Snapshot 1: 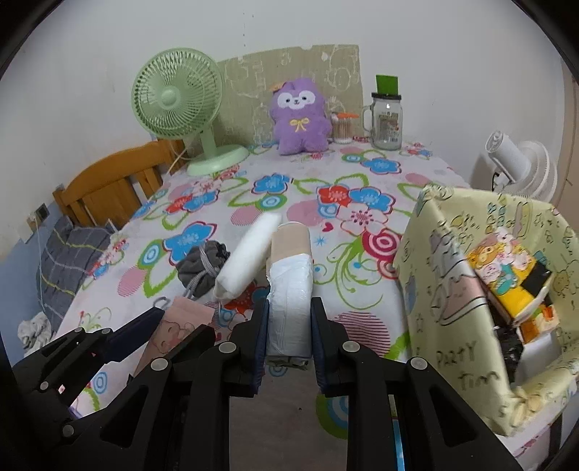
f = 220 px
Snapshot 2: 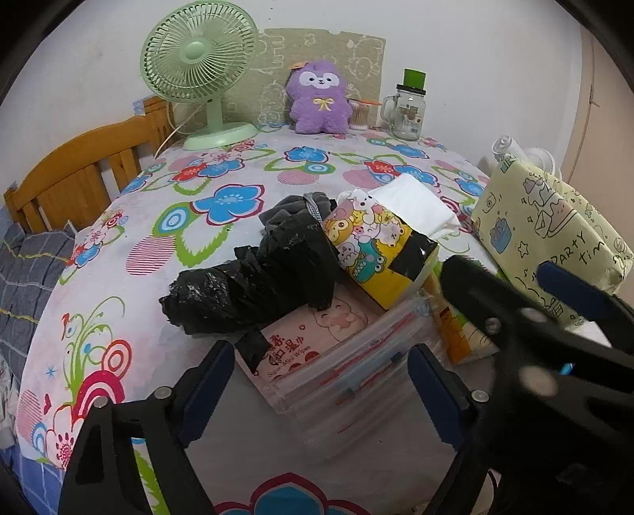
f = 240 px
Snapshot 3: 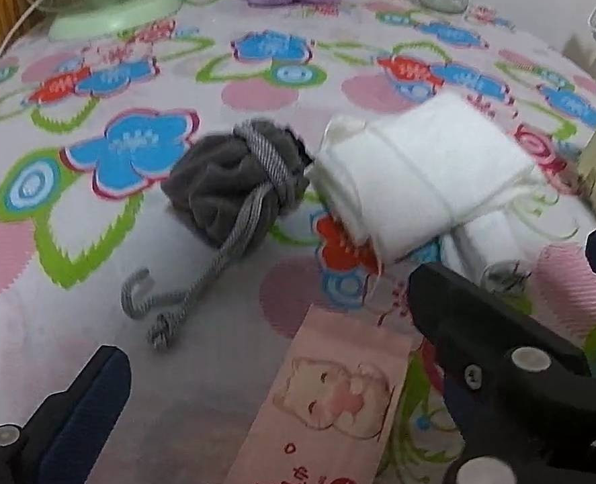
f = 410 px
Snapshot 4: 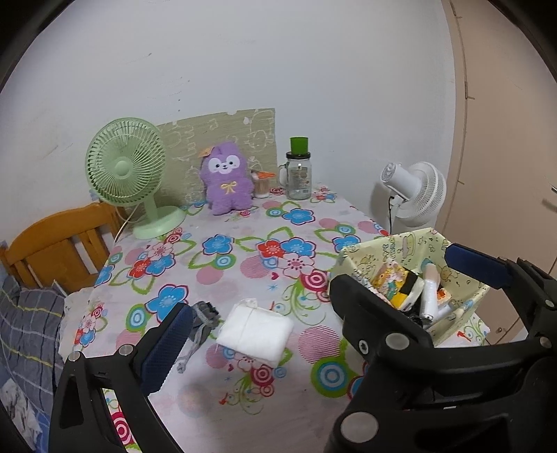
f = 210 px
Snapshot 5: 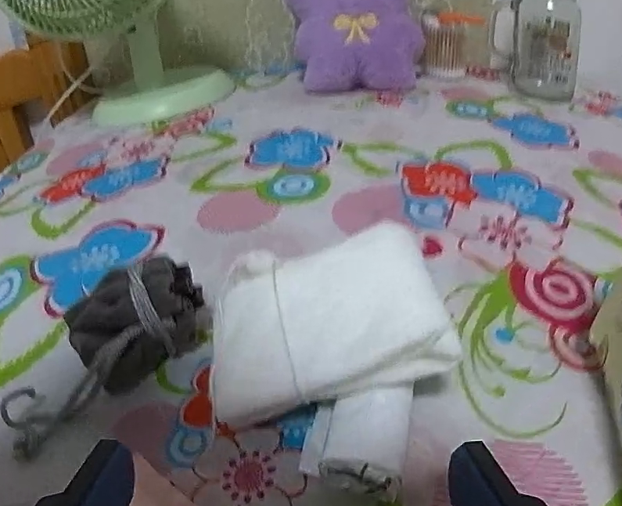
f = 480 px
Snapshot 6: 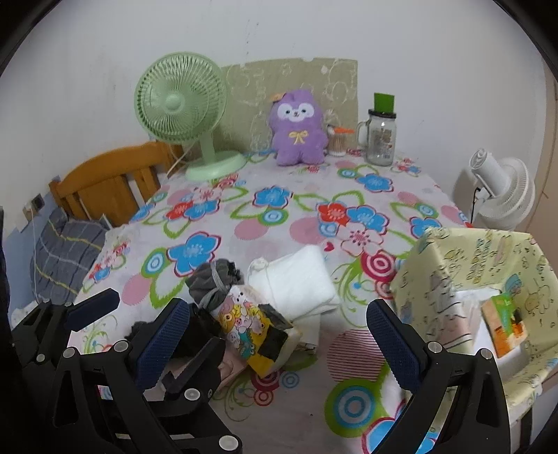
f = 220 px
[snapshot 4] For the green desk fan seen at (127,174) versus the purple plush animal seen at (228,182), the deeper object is the purple plush animal.
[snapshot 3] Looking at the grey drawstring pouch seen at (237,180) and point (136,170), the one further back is point (136,170).
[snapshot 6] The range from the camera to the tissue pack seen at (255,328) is 0.17 m.
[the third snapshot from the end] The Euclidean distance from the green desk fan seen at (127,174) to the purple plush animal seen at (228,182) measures 0.27 m.
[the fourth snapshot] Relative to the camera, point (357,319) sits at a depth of 0.07 m.
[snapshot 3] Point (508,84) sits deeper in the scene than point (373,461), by 0.21 m.
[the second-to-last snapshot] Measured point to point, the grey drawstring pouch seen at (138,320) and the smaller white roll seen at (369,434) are 0.10 m apart.
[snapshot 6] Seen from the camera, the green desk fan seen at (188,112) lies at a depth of 0.35 m.
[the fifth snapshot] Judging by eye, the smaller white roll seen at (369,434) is 0.14 m from the camera.
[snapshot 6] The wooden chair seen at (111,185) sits 0.68 m from the camera.
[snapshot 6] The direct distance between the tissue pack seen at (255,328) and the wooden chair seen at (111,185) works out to 0.89 m.
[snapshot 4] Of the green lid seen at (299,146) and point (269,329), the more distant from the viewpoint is the green lid seen at (299,146).
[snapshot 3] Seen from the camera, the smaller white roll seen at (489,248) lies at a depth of 0.15 m.
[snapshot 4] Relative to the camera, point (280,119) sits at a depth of 0.62 m.
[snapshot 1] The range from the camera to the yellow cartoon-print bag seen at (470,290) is 0.07 m.
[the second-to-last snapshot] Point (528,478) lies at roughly 0.14 m from the camera.
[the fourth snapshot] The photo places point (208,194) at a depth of 0.57 m.
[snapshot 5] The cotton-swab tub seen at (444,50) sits 0.51 m from the camera.
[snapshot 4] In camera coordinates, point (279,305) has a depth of 0.32 m.
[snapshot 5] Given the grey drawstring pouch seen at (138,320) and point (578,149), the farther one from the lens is point (578,149).
